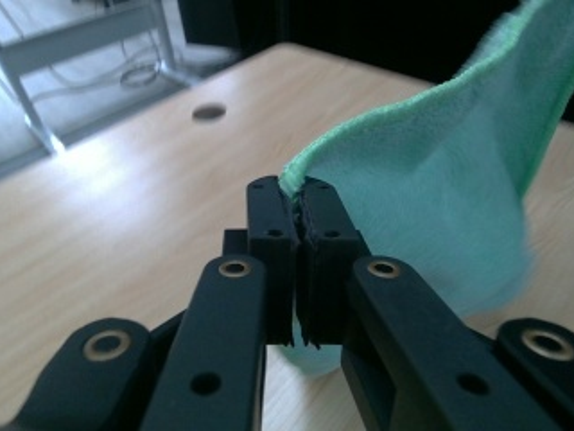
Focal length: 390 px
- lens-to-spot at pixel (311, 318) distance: 8.8 cm
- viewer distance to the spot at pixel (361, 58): 108.2 cm
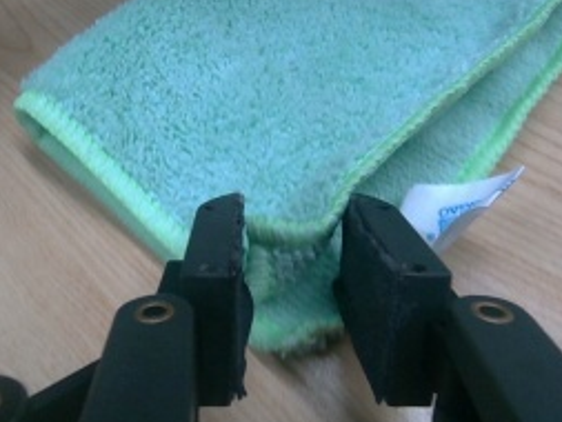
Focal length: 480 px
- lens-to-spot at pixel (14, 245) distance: 13.2 cm
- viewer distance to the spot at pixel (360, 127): 12.8 cm
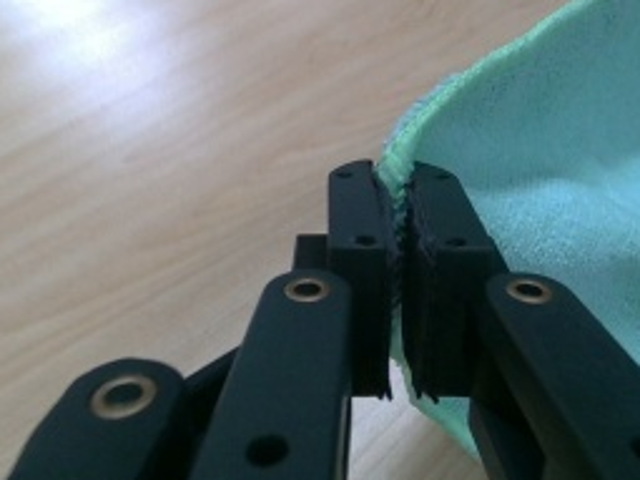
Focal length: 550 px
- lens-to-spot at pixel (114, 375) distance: 6.4 cm
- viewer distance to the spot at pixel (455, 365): 8.4 cm
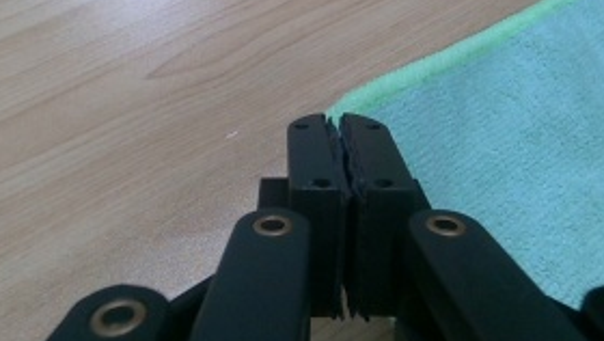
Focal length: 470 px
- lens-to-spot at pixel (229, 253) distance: 7.1 cm
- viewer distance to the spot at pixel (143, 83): 16.1 cm
